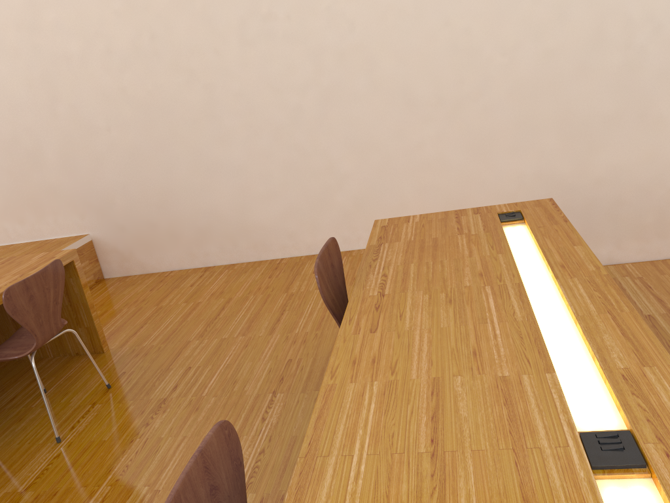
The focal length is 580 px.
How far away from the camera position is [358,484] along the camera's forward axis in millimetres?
1024

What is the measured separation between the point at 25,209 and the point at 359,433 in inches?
165

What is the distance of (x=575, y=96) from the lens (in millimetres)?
3599

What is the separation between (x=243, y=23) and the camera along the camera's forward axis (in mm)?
3762

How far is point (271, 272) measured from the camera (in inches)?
159

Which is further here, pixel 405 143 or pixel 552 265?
pixel 405 143

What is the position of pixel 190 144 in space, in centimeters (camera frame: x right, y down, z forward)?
(-102, -76, 410)

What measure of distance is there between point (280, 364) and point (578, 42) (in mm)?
2596

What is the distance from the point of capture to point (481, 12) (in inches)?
139

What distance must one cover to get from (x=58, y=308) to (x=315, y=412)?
177 centimetres

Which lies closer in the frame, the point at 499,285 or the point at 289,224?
the point at 499,285

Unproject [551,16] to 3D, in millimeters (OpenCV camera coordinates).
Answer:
(1292, -1406, 3468)

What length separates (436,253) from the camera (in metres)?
2.06

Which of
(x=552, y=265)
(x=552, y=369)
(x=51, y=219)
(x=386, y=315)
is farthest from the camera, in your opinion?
(x=51, y=219)

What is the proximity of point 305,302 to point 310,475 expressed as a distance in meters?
2.34

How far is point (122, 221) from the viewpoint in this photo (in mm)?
4390

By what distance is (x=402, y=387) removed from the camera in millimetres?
1290

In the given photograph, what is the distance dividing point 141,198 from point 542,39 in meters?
2.94

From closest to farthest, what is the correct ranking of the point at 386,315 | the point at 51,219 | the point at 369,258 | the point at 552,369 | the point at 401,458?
the point at 401,458 → the point at 552,369 → the point at 386,315 → the point at 369,258 → the point at 51,219

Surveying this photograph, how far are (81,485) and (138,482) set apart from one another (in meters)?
0.23

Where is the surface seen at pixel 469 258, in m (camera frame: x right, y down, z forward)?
(0.45, 0.02, 1.95)

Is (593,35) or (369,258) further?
(593,35)

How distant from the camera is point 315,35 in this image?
146 inches
